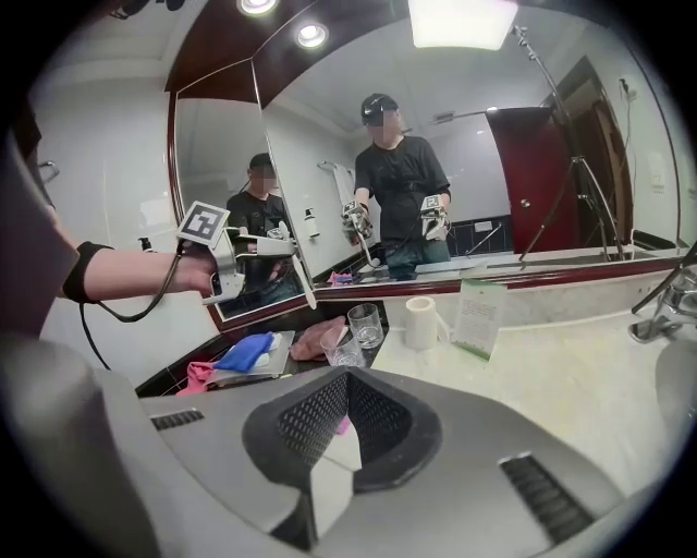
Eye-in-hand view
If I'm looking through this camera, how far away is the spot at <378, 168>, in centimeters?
82.4 cm.
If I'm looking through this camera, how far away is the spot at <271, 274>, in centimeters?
30.1 cm.
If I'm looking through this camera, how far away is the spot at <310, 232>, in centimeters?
90.7 cm.
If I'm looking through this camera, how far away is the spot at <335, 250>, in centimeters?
116.8 cm.
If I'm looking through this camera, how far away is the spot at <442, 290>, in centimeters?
33.7 cm.
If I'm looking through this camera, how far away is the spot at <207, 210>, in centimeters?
19.0 cm.
